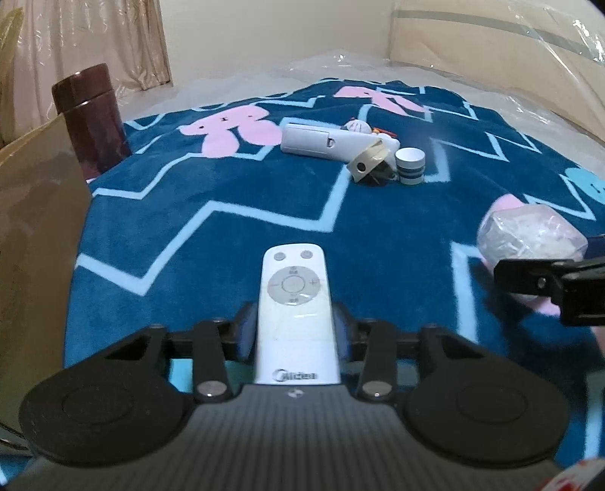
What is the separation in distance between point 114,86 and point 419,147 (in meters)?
2.002

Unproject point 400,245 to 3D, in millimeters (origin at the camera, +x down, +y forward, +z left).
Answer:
(5, 203, -80)

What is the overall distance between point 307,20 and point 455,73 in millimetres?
775

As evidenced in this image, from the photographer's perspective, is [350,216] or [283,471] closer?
[283,471]

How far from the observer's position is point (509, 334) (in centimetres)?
13.0

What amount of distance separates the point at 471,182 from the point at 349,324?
0.774 ft

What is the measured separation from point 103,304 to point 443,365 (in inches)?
8.74

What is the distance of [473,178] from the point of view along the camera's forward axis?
25.6 cm

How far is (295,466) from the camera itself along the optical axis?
0.126ft

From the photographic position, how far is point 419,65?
1202 millimetres

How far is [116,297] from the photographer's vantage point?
18.4cm

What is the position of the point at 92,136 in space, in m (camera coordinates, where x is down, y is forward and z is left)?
(-0.167, 0.352, 0.330)

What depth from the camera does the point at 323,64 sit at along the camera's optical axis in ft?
3.374

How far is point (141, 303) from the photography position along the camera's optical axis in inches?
7.00

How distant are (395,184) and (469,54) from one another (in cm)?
126.3

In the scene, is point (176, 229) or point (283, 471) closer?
point (283, 471)

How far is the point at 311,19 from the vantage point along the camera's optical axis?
3.595 feet

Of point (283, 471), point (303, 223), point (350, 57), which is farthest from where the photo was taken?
point (350, 57)

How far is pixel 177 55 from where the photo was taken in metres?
0.965

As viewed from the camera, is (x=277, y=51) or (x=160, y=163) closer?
(x=160, y=163)

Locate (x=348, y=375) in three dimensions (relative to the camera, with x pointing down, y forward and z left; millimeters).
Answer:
(65, 122, -26)

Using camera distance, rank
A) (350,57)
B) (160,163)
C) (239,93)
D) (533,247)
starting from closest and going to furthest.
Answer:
(533,247) < (160,163) < (239,93) < (350,57)

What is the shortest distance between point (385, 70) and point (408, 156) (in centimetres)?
96.4
